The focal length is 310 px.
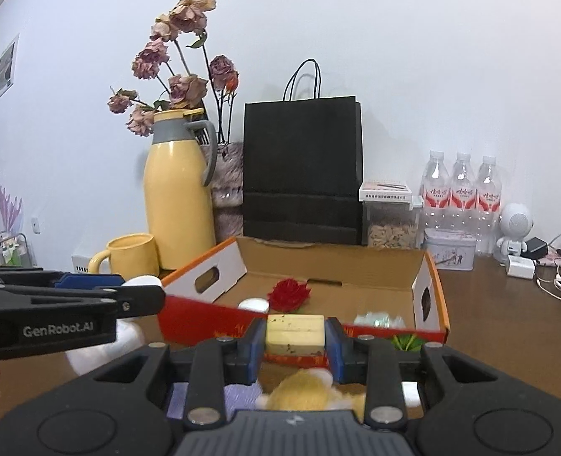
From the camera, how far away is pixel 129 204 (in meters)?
0.97

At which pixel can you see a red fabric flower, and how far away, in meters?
(289, 294), 0.421 meters

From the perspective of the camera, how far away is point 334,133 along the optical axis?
58.1 centimetres

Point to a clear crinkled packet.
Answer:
[379,319]

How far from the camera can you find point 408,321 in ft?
1.24

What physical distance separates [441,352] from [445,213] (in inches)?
23.76

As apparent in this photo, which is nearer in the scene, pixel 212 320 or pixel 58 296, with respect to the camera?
pixel 58 296

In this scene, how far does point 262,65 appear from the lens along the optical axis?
70.8 cm

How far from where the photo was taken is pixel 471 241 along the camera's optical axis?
20.30 inches

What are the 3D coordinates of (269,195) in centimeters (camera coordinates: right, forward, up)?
(-2.4, 66.7, 7.0)

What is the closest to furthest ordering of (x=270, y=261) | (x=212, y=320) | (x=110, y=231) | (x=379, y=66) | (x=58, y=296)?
(x=58, y=296) → (x=212, y=320) → (x=270, y=261) → (x=379, y=66) → (x=110, y=231)

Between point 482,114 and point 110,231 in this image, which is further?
point 110,231

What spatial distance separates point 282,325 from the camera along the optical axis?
123 mm

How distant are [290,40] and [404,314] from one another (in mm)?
659

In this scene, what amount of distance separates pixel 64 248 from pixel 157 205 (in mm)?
1012

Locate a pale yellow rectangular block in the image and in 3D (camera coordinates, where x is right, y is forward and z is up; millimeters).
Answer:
(295, 333), at (6, 120, -42)

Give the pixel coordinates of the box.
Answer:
(431, 286)

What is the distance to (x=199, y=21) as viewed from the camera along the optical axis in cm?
44.8

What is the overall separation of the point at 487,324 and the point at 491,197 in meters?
0.33

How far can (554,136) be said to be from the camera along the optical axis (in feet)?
1.61

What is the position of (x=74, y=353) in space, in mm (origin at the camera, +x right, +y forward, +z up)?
(-232, 271, -134)
